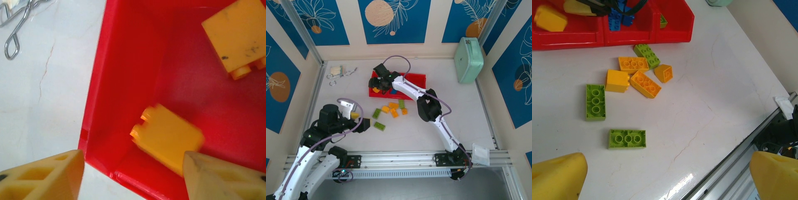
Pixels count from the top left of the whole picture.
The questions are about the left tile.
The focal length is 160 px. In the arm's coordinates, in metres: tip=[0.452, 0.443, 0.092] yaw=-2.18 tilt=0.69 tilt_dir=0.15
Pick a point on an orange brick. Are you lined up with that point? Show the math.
Orange brick: at (168, 141)
Where the gripper would land if lowered vertically: (152, 148)
Gap right in the image ≈ 0.010 m
Gap up in the image ≈ 0.005 m
Image right, in the arm's axes = (cos(yaw), sin(yaw)) = (cos(-2.18), sin(-2.18)) = (-0.572, -0.820)
Image up, in the arm's axes = (-sin(yaw), cos(yaw)) = (0.820, -0.572)
Move = gap right × image right + gap up × image up = 0.010 × (-0.572, -0.820) + 0.005 × (0.820, -0.572) = (-0.002, -0.011) m
Goal = tip + move = (0.452, 0.443) + (-0.002, -0.011) = (0.450, 0.432) m
Length of the move = √((-0.002)² + (-0.011)²) = 0.011 m
Lined up (within 0.02 m)? 0.011 < 0.02, so yes
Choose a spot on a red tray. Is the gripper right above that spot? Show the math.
Red tray: at (124, 75)
Where the gripper would land if lowered vertically: (152, 148)
Gap right in the image ≈ -0.016 m
Gap up in the image ≈ 0.051 m
Image right, in the arm's axes = (cos(yaw), sin(yaw)) = (cos(-2.18), sin(-2.18)) = (-0.572, -0.820)
Image up, in the arm's axes = (-sin(yaw), cos(yaw)) = (0.820, -0.572)
Move = gap right × image right + gap up × image up = -0.016 × (-0.572, -0.820) + 0.051 × (0.820, -0.572) = (0.051, -0.016) m
Goal = tip + move = (0.452, 0.443) + (0.051, -0.016) = (0.503, 0.427) m
Length of the move = √(0.051² + (-0.016)²) = 0.053 m
Lined up (within 0.02 m)? 0.053 ≥ 0.02, so no
